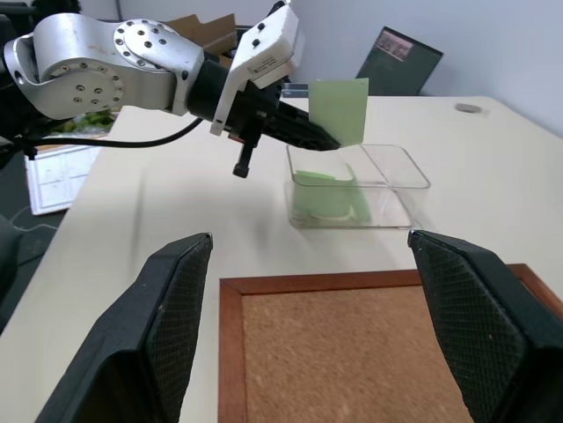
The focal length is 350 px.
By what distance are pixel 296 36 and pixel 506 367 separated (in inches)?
9.13

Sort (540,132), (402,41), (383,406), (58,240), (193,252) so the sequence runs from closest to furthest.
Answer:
(193,252) < (383,406) < (58,240) < (540,132) < (402,41)

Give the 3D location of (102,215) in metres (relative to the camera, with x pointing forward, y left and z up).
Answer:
(0.372, 0.189, -0.004)

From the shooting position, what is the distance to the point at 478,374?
6.9cm

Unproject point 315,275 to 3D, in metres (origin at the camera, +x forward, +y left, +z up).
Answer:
(0.303, -0.034, -0.056)

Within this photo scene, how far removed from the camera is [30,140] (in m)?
0.291

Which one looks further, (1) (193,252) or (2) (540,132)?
(2) (540,132)

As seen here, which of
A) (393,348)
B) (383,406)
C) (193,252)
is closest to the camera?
(193,252)

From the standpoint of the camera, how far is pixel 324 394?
0.725 feet

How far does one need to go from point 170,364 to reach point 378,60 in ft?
3.774

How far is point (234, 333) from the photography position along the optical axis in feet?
0.832

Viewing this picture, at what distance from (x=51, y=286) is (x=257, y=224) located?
0.197 metres

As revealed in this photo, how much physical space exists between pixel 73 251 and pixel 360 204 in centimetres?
29.4

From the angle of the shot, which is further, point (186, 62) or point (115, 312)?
point (186, 62)

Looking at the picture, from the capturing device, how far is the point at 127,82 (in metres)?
0.267

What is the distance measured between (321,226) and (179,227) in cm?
15.1

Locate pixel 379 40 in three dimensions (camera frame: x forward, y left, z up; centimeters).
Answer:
(106.1, -31.9, 52.9)

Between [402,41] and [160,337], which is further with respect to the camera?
[402,41]

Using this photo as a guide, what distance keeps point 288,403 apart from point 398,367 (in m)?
0.082

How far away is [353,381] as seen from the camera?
22.9 cm

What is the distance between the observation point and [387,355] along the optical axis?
245 mm

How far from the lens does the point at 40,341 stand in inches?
9.91

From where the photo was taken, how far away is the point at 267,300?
280 mm
